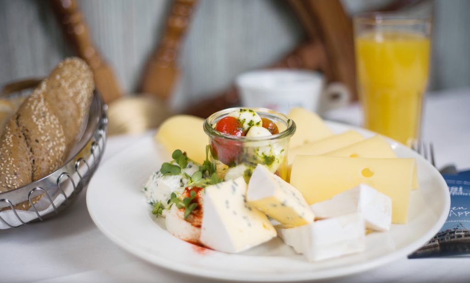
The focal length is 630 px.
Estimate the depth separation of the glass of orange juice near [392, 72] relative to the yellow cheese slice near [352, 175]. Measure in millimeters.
roughly 189 millimetres

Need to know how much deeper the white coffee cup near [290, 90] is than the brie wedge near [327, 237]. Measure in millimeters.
roughly 263 millimetres

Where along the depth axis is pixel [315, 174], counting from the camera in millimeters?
roughly 431 millimetres

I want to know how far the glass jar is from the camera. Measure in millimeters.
roughly 428 millimetres

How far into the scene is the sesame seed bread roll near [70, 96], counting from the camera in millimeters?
roughly 492 millimetres

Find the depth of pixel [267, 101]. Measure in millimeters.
roughly 647 millimetres

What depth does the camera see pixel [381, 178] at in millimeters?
roughly 426 millimetres

